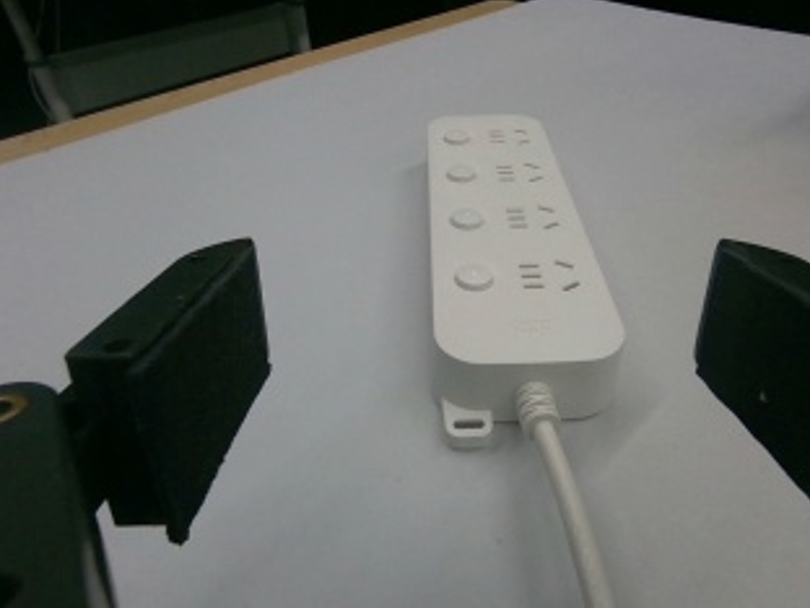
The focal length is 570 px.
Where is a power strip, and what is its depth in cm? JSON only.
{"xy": [528, 320], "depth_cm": 20.4}
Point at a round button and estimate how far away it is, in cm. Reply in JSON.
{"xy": [473, 276], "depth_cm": 22.1}
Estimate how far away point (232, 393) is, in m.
0.090
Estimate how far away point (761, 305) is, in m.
0.088
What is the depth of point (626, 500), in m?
0.182
